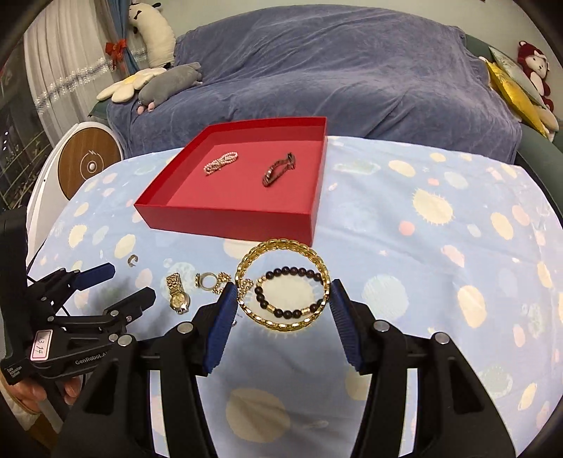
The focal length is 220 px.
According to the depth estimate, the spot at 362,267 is 20.1 cm from the camera.
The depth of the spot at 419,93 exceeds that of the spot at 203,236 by 35.7 cm.
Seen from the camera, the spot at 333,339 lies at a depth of 16.0 cm.
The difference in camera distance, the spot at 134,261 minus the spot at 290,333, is 7.6 cm.
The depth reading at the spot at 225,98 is 80.2 cm.
